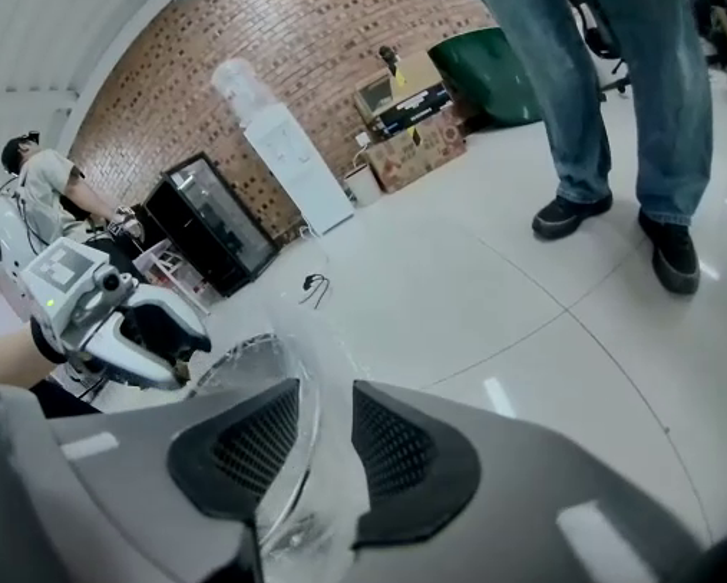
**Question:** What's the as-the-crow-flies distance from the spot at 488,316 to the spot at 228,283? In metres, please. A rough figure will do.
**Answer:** I'd say 1.82 m.

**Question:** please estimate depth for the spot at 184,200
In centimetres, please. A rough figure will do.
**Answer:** Its depth is about 115 cm.

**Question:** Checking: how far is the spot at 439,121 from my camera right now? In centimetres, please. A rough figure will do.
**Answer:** About 113 cm from the camera.

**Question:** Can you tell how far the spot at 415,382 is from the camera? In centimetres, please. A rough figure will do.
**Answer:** 43 cm, roughly.

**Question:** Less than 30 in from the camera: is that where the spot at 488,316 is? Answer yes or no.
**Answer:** yes

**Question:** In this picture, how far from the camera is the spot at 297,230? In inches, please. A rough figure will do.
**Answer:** About 71 in from the camera.

